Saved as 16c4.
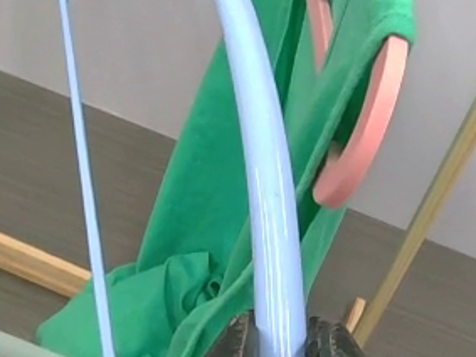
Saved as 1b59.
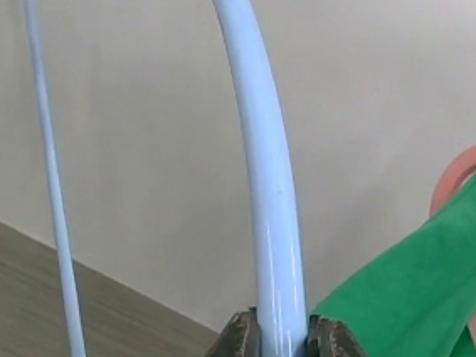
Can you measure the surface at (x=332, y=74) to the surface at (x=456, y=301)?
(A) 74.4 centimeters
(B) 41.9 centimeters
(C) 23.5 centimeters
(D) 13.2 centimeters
C

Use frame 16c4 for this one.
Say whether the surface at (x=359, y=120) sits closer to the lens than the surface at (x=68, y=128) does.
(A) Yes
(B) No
A

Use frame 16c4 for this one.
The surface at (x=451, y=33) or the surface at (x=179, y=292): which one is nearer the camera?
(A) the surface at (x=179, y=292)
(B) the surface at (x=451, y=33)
A

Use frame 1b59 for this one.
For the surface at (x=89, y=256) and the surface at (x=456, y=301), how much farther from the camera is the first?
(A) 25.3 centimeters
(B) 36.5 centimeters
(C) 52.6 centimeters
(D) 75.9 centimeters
B

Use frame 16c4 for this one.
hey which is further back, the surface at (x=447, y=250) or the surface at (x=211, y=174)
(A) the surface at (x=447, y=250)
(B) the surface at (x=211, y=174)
A

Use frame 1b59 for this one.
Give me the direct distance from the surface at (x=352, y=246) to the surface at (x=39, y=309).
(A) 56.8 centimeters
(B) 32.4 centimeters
B

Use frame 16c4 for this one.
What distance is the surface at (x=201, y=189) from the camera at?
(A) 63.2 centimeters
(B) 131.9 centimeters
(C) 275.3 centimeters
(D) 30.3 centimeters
A

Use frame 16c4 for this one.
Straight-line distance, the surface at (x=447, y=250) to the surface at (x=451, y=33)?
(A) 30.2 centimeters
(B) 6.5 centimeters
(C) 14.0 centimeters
A

